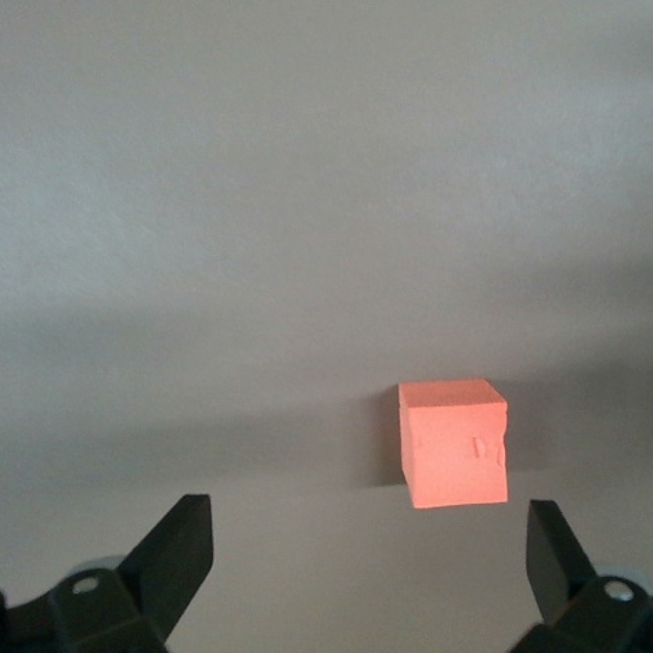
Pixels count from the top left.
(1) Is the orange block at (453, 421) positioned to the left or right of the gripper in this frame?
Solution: Right.
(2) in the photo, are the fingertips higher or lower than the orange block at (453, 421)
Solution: Lower.
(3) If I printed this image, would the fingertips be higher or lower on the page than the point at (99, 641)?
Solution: Higher.
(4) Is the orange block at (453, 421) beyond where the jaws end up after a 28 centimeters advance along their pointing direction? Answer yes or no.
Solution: No.
